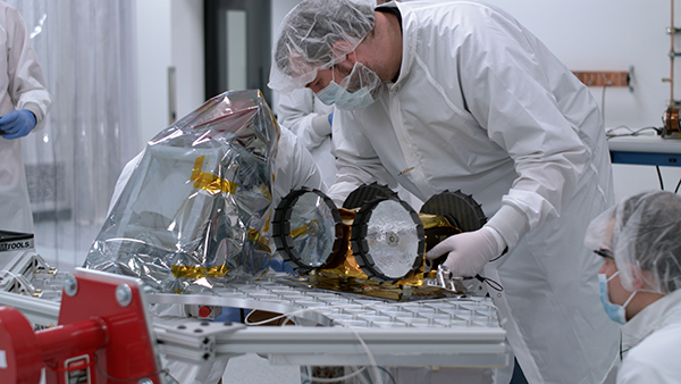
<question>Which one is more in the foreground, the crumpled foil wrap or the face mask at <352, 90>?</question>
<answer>the crumpled foil wrap</answer>
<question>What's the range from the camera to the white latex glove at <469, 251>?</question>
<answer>about 2.05 m</answer>
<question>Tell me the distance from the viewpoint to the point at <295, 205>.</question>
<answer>about 2.22 m</answer>
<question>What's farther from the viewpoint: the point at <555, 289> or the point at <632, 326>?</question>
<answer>the point at <555, 289></answer>
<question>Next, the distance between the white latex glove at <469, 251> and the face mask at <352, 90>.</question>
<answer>about 0.60 m</answer>
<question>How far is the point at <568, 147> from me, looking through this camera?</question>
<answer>about 2.18 m</answer>
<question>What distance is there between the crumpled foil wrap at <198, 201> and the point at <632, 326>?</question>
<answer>about 1.02 m</answer>
